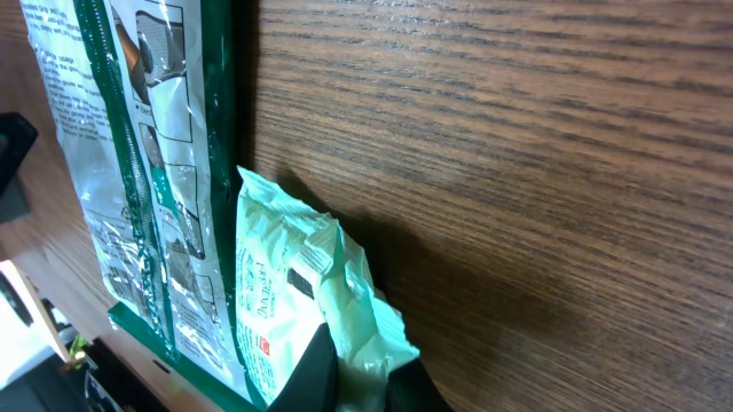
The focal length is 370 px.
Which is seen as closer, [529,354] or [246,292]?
[529,354]

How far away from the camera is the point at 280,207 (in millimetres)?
110

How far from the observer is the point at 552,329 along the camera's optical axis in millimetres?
86

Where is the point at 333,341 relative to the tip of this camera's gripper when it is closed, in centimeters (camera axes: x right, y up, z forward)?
(-0.6, 0.6, -1.5)

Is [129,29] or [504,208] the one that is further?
[129,29]

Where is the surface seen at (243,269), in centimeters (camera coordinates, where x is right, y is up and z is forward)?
(-3.8, -2.1, 11.9)

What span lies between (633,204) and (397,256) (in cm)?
5.7

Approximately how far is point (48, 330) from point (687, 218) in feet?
8.10

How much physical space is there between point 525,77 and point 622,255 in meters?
0.04

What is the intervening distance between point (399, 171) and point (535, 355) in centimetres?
5.7

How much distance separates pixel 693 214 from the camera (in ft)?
0.20

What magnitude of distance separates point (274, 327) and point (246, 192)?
4.2 centimetres

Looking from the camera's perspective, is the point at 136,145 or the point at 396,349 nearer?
the point at 396,349

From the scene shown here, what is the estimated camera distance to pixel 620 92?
0.202 ft

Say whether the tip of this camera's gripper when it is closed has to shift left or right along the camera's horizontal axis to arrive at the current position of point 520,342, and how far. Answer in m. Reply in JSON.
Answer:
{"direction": "right", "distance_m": 0.040}

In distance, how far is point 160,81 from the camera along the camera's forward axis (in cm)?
11.5

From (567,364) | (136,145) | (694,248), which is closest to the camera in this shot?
(694,248)

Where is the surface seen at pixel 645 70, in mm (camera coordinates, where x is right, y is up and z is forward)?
(45, 22, 59)

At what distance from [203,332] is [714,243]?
19.1 cm

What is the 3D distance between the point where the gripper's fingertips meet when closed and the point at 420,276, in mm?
24

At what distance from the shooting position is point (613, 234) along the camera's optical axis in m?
0.07

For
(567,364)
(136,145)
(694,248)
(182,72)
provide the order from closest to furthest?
(694,248)
(567,364)
(182,72)
(136,145)

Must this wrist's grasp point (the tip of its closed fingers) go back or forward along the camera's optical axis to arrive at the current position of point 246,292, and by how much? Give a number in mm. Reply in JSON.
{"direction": "forward", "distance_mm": 25}

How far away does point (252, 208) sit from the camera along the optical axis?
0.11 meters

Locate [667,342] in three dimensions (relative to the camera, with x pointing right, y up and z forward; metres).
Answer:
(0.060, -0.027, 0.072)

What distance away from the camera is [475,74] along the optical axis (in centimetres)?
7.4

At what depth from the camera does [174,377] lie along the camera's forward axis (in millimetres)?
306
